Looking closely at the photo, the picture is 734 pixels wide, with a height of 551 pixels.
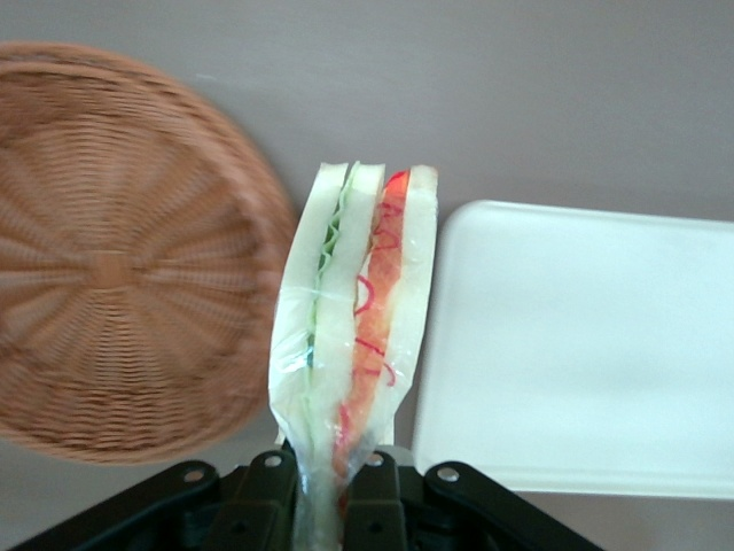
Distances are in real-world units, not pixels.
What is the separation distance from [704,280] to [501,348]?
179 mm

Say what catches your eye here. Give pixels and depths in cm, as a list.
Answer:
- tray (585,344): 38.5 cm
- basket (116,264): 33.4 cm

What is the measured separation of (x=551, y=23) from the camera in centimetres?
31.4

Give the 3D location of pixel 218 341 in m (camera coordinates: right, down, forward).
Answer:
(-0.121, 0.048, 0.355)

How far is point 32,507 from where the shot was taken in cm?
40.4

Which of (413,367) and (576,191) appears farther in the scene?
(576,191)

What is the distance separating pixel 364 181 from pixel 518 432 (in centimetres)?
33.7

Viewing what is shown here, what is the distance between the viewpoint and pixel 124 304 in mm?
343

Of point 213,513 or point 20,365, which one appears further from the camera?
point 20,365

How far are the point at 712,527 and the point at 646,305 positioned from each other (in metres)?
0.264

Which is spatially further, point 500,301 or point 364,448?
point 500,301

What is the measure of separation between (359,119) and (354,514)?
0.289 meters

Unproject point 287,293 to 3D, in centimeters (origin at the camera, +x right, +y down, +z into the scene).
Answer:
(-2.4, 0.3, 13.0)

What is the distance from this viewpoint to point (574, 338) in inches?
15.05

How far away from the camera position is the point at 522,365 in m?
0.387

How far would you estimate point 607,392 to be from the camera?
0.399 meters

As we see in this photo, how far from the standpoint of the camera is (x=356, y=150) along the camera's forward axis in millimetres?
331

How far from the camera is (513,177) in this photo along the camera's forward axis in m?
0.343
